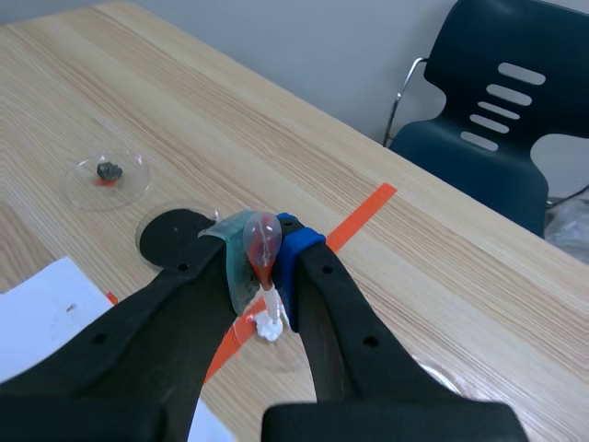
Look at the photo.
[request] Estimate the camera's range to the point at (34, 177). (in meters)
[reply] 0.398 m
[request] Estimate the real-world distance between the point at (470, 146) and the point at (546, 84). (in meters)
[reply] 0.237 m
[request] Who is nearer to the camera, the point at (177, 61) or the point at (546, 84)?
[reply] the point at (177, 61)
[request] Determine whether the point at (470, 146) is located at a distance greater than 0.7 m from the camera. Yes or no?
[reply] yes
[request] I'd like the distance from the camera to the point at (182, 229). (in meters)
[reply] 0.376 m
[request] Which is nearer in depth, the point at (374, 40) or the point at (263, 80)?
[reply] the point at (263, 80)
